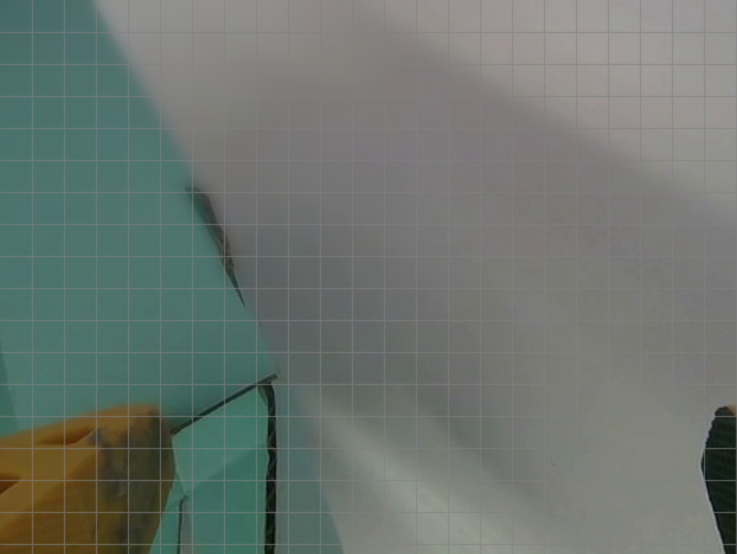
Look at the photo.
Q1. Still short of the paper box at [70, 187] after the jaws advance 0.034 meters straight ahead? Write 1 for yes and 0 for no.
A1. 1

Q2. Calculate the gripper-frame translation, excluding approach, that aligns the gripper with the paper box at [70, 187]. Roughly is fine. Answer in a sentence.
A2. You'd go 0.08 meters to the left and 0.01 meters up.

